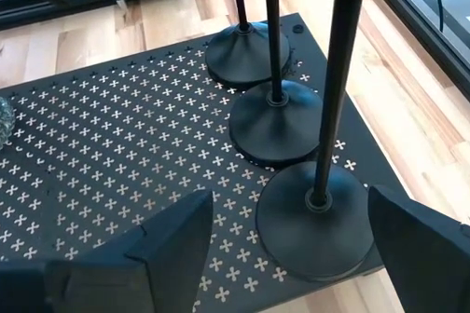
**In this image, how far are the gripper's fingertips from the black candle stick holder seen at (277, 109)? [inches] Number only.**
3.9

